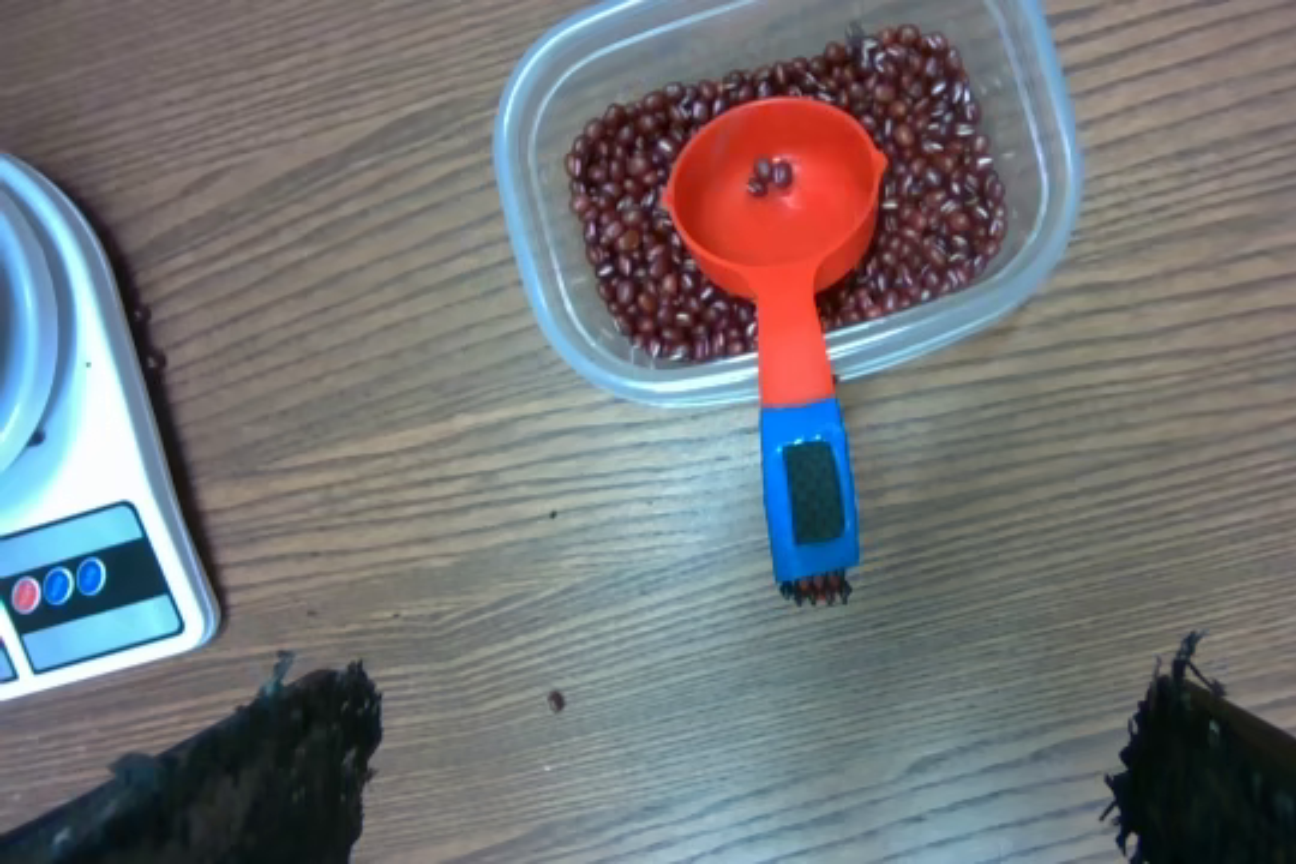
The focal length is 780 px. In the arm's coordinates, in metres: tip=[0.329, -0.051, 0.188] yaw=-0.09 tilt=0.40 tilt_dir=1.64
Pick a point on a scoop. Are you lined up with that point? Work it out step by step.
Scoop: pixel (776, 243)
Going straight down, the gripper lands at: (790, 554)
Offset right in the image ≈ -0.008 m
Offset up in the image ≈ 0.090 m
Image right, in the arm's axes = (cos(yaw), sin(yaw)) = (cos(-0.09), sin(-0.09)) = (0.996, -0.090)
Image up, in the arm's axes = (-sin(yaw), cos(yaw)) = (0.090, 0.996)
Move = offset right × image right + offset up × image up = -0.008 × (0.996, -0.090) + 0.090 × (0.090, 0.996) = (0.000, 0.090) m
New position = tip + move = (0.329, -0.051) + (0.000, 0.090) = (0.329, 0.039) m
Length of the move = √(0.000² + 0.090²) = 0.090 m
Lined up (within 0.02 m)? 0.090 ≥ 0.02, so no
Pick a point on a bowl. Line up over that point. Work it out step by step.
Bowl: pixel (632, 46)
Going straight down, the gripper lands at: (790, 554)
Offset right in the image ≈ -0.049 m
Offset up in the image ≈ 0.142 m
Image right, in the arm's axes = (cos(yaw), sin(yaw)) = (cos(-0.09), sin(-0.09)) = (0.996, -0.090)
Image up, in the arm's axes = (-sin(yaw), cos(yaw)) = (0.090, 0.996)
Move = offset right × image right + offset up × image up = -0.049 × (0.996, -0.090) + 0.142 × (0.090, 0.996) = (-0.036, 0.146) m
New position = tip + move = (0.329, -0.051) + (-0.036, 0.146) = (0.293, 0.095) m
Length of the move = √((-0.036)² + 0.146²) = 0.150 m
Lined up already (within 0.02 m)? 0.150 ≥ 0.02, so no
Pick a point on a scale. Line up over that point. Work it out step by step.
Scale: pixel (109, 608)
Going straight down, the gripper lands at: (790, 554)
Offset right in the image ≈ -0.266 m
Offset up in the image ≈ -0.043 m
Image right, in the arm's axes = (cos(yaw), sin(yaw)) = (cos(-0.09), sin(-0.09)) = (0.996, -0.090)
Image up, in the arm's axes = (-sin(yaw), cos(yaw)) = (0.090, 0.996)
Move = offset right × image right + offset up × image up = -0.266 × (0.996, -0.090) + (-0.043) × (0.090, 0.996) = (-0.269, -0.019) m
New position = tip + move = (0.329, -0.051) + (-0.269, -0.019) = (0.060, -0.070) m
Length of the move = √((-0.269)² + (-0.019)²) = 0.270 m
Lined up already (within 0.02 m)? 0.270 ≥ 0.02, so no
